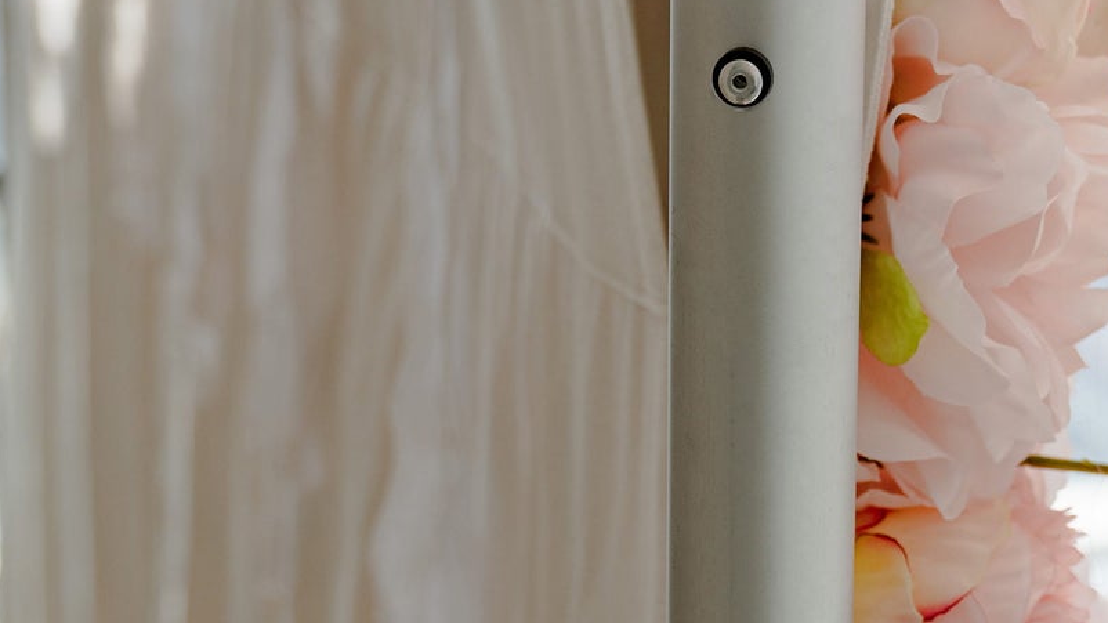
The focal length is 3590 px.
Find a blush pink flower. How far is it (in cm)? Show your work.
Pixel: (984, 264)
Edges: (942, 509), (1017, 86)
Apparent size = √((1017 - 942)² + (509 - 86)²) = 430 px
True size ≈ 7.5 cm
Distance = focal length × true size / apparent size = 3590 × 7.5 / 430 = 62.6 cm
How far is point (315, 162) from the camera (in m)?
0.891
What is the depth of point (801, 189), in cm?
57.0
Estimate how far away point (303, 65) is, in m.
0.895
